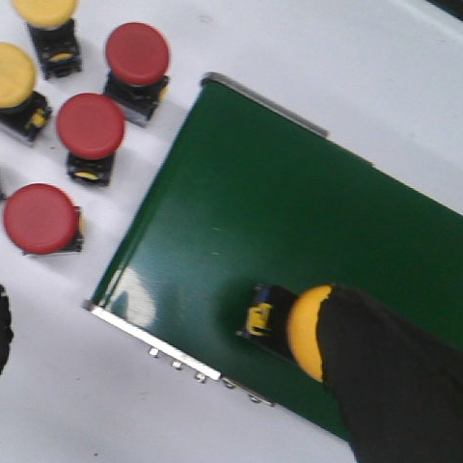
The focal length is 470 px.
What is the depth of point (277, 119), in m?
0.282
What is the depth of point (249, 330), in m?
0.240
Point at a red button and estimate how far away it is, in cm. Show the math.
Location: (90, 120)
Edge pixels: (67, 101), (115, 150)
Size in pixels = sqrt((115 - 67)^2 + (150 - 101)^2) = 69 px
Physical size ≈ 3.8 cm
Distance from the camera = focal length * physical size / size in pixels = 470 * 3.8 / 69 = 25.9 cm
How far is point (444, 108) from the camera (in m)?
0.381
